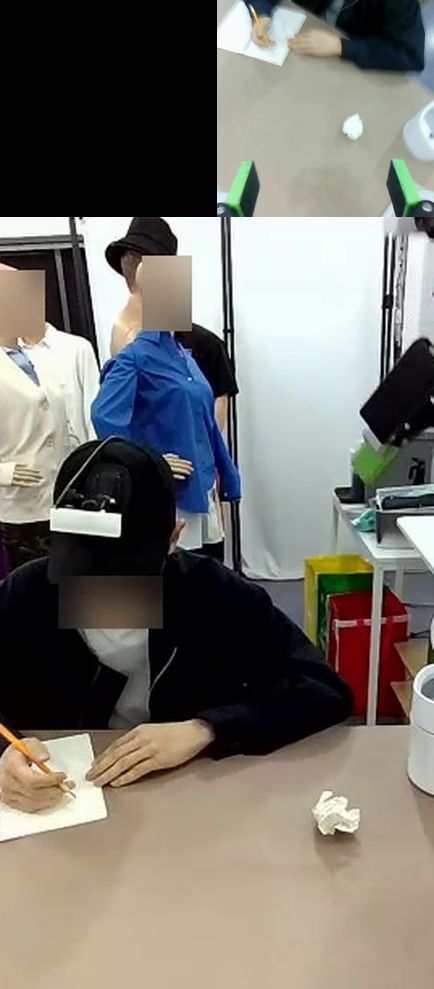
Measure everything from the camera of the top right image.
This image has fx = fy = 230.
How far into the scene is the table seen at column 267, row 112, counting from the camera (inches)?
25.3
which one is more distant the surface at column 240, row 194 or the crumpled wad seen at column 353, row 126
crumpled wad seen at column 353, row 126
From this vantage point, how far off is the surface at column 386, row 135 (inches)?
24.4
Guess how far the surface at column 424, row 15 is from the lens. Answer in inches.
73.4
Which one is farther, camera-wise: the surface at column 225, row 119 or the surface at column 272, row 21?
surface at column 272, row 21
